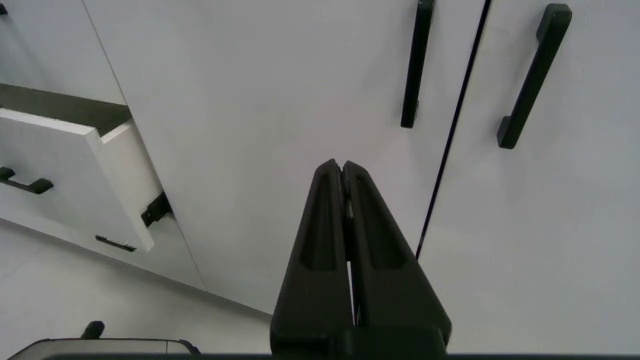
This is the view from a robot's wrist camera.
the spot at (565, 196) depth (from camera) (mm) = 254
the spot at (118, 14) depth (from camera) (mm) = 325
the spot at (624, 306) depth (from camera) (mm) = 296
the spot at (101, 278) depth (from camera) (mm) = 823
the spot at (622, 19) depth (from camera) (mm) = 180
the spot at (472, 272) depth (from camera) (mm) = 340
